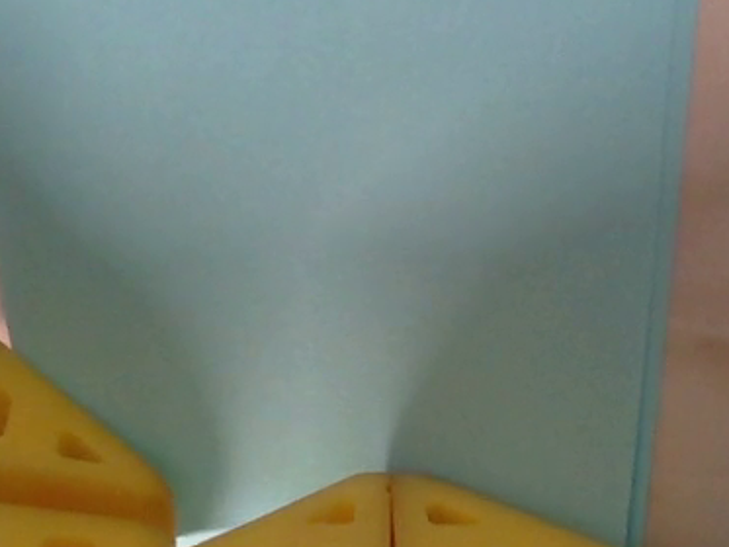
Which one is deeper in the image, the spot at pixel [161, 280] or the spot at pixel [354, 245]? the spot at pixel [161, 280]
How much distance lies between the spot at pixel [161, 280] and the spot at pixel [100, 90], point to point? roughly 2.9 centimetres
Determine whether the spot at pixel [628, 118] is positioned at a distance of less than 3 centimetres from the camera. no
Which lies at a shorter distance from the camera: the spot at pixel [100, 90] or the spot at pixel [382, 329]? the spot at pixel [382, 329]
